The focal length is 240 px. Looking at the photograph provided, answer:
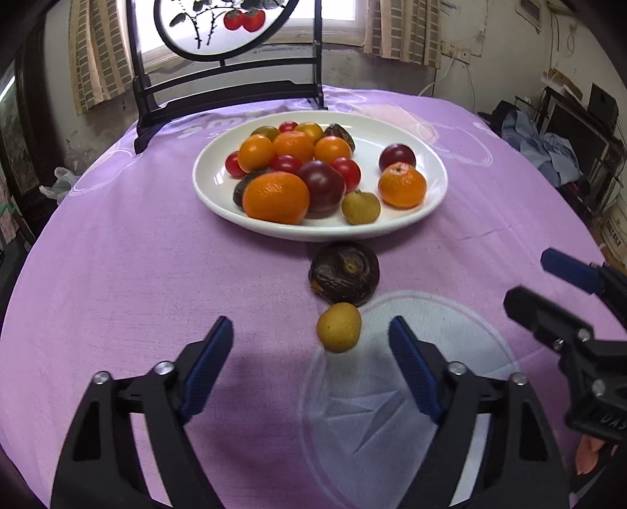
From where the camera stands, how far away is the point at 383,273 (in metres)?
0.166

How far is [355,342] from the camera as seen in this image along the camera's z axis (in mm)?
125

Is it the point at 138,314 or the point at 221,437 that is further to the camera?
the point at 138,314

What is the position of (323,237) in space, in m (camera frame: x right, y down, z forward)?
(0.008, -0.013, 0.147)

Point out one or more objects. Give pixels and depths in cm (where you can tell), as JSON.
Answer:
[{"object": "white plate", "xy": [435, 187]}, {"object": "dark wrinkled fruit", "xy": [344, 278], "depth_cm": 14.0}, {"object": "purple tabletop", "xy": [137, 282], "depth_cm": 15.7}, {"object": "small yellow fruit", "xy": [338, 327], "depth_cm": 12.3}]

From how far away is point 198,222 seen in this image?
0.198 m

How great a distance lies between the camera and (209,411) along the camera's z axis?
0.351 ft

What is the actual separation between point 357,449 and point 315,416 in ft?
0.100

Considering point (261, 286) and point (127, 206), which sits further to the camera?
point (127, 206)

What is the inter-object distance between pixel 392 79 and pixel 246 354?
118.7cm

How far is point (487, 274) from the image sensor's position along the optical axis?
0.541ft

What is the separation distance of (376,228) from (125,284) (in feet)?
0.643

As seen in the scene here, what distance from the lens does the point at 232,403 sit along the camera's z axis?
0.366 ft

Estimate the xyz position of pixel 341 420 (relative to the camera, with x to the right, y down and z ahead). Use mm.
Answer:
(17, 87, 107)

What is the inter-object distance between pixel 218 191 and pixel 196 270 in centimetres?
8.2

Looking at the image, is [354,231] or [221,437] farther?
[354,231]

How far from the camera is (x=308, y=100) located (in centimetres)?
40.7

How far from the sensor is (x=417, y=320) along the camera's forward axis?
5.65 inches
